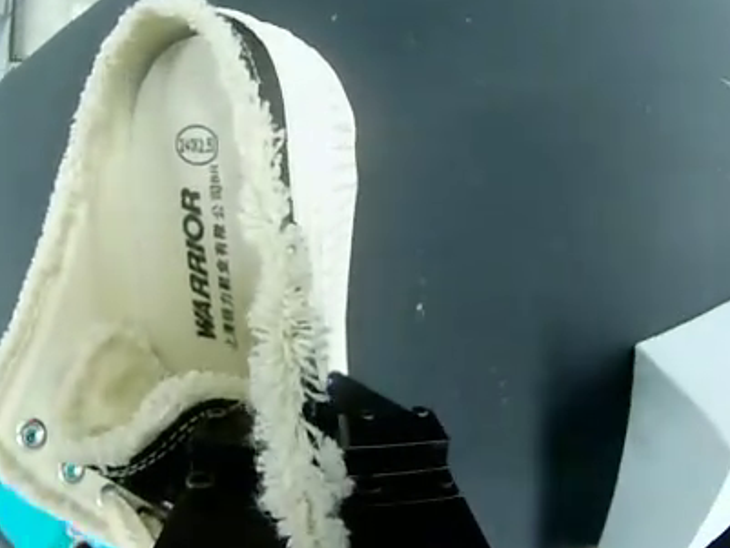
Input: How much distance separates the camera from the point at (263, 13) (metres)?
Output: Looks like 0.206 m.
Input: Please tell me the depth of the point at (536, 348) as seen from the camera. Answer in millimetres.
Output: That's 250 mm.
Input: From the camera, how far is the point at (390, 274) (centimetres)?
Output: Approximately 24.7 cm.
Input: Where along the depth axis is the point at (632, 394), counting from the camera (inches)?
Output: Roughly 9.8 in from the viewpoint.
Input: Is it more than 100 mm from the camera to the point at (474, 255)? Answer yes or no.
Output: yes
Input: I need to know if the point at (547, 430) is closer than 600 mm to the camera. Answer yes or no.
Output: yes
